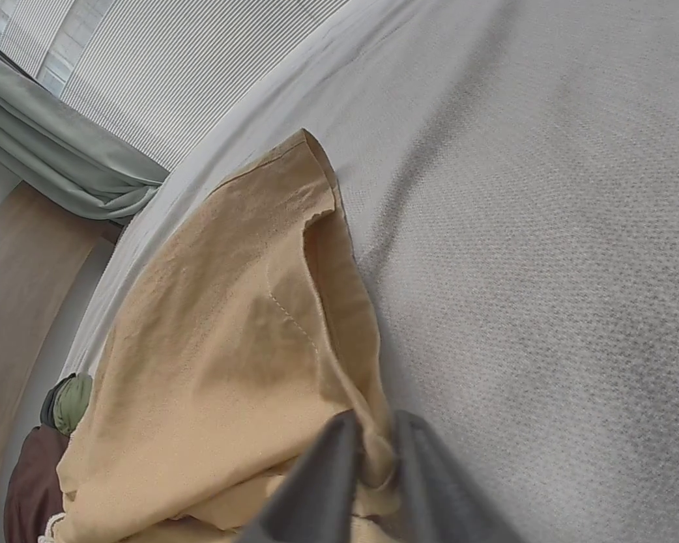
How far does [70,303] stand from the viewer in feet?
3.339

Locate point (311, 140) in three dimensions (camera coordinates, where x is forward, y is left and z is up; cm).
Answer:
(19.8, 1.8, 8.0)

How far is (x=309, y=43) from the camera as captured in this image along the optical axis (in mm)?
695

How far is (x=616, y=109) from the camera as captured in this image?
0.308 feet

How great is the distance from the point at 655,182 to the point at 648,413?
69 mm

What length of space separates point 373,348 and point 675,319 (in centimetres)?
8.8

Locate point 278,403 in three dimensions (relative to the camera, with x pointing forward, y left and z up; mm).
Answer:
(115, 22, -46)

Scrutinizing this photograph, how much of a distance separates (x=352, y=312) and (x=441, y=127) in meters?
0.114

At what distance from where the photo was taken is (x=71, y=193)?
3.462 feet

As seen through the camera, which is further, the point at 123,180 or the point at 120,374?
the point at 123,180

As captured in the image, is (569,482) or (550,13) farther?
(550,13)

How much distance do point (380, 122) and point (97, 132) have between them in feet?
4.226

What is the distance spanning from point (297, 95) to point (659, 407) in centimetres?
48.5

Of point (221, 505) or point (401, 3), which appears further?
point (401, 3)

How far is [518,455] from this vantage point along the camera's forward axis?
7.6 cm

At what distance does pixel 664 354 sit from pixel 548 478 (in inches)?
1.65

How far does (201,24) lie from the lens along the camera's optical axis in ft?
2.963

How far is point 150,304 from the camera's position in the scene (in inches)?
7.46

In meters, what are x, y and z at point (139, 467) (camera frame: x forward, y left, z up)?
(0.141, 0.097, -0.095)

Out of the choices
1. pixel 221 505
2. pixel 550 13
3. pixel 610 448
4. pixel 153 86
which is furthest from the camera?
pixel 153 86

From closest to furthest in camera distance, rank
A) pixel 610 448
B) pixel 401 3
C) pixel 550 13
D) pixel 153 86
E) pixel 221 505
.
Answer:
pixel 610 448 → pixel 221 505 → pixel 550 13 → pixel 401 3 → pixel 153 86

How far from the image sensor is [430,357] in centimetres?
11.0

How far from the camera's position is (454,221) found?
0.424 ft
